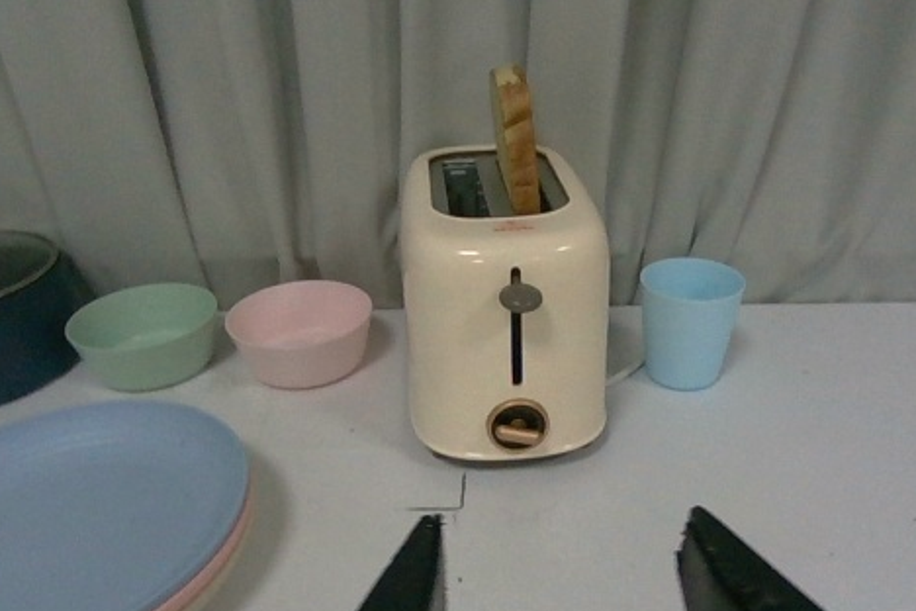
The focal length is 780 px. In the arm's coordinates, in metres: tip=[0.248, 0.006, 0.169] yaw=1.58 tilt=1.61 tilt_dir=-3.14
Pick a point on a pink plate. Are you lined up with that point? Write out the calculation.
Pink plate: pixel (183, 596)
Spot straight below the gripper: below the picture
Offset right in the picture ≈ -0.152 m
Offset up in the picture ≈ 0.202 m
Picture right, in the arm's axes = (cos(yaw), sin(yaw)) = (cos(1.58), sin(1.58)) = (-0.009, 1.000)
Picture up, in the arm's axes = (-sin(yaw), cos(yaw)) = (-1.000, -0.009)
Move = offset right × picture right + offset up × picture up = -0.152 × (-0.009, 1.000) + 0.202 × (-1.000, -0.009) = (-0.201, -0.154) m
New position = tip + move = (0.248, 0.006) + (-0.201, -0.154) = (0.047, -0.148) m
Length of the move = √((-0.201)² + (-0.154)²) = 0.253 m
Lined up (within 0.02 m)? 0.253 ≥ 0.02, so no
